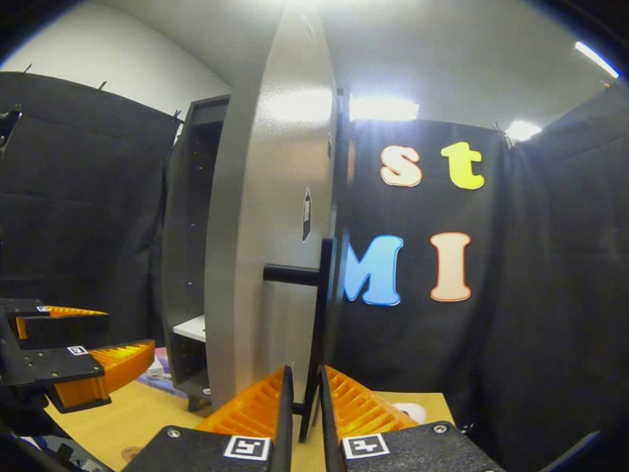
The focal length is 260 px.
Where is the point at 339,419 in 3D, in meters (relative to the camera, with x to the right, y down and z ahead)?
(0.011, 0.076, 0.070)

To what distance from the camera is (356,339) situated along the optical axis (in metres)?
0.856

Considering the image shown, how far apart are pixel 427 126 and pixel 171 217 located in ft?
4.170

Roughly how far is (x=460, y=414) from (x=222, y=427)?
1.160 meters

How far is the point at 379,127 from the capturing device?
1176mm

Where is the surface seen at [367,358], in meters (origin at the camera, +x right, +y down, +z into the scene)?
(0.203, 0.508, 0.826)

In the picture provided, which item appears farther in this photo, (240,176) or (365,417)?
(240,176)

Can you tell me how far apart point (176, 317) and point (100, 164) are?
76.2 centimetres

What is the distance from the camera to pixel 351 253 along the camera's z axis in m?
0.989

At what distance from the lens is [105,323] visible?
59.4 centimetres

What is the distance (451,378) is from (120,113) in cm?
178.2

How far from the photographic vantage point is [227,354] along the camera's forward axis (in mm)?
100

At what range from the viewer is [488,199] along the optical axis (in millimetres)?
911

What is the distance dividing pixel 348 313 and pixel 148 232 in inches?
33.58

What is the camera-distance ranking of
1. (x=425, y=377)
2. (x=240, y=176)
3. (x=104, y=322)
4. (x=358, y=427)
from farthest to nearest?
(x=425, y=377)
(x=104, y=322)
(x=240, y=176)
(x=358, y=427)

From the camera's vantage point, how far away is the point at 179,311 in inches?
13.51

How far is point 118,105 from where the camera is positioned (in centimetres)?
65.5

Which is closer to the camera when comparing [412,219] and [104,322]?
[104,322]

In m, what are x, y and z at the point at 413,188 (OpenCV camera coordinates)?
(0.433, -0.237, 1.032)

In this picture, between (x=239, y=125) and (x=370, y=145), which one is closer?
(x=239, y=125)

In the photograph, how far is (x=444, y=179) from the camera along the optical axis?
1007 millimetres

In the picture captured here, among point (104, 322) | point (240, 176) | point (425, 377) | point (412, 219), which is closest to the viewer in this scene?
point (240, 176)

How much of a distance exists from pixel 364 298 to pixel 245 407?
87.9 cm
